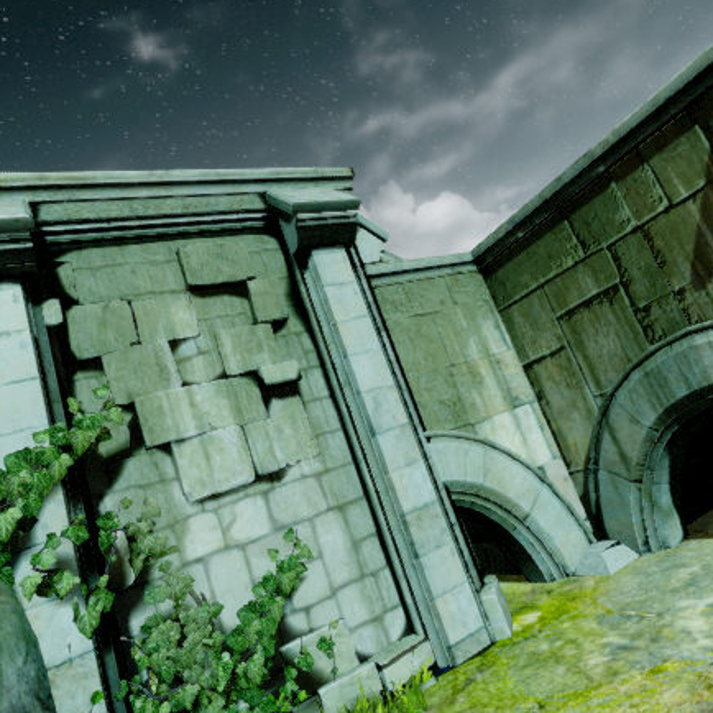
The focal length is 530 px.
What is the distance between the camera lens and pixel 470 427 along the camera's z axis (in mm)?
7333

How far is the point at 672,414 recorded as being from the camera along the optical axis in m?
6.12

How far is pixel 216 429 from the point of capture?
18.3 feet

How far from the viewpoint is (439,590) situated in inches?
222

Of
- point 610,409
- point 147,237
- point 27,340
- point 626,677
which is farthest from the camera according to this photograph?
point 610,409

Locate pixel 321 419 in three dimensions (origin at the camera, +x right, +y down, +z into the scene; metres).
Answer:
(-0.41, 0.72, 6.16)

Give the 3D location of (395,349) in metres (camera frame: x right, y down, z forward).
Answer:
(0.52, -0.12, 7.09)

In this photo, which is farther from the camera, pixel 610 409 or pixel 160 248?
pixel 610 409

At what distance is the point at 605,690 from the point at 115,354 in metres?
5.27

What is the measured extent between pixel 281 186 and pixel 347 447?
3422 millimetres

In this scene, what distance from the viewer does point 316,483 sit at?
5876 mm

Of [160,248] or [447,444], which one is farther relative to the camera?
[447,444]

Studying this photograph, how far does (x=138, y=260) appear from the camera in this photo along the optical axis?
5.90 meters

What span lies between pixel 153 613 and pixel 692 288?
6379 millimetres

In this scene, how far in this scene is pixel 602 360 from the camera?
6.88 metres

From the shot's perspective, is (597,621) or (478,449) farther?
(478,449)

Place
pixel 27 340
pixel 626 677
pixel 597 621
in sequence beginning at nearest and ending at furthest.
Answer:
pixel 626 677 → pixel 27 340 → pixel 597 621

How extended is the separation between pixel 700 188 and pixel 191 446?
5.95m

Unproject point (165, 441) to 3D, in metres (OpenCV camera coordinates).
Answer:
(-1.89, 0.82, 5.28)

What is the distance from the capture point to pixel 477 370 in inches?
304

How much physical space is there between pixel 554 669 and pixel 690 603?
1499 mm

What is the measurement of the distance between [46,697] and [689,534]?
7.21 m

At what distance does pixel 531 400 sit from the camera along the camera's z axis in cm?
797
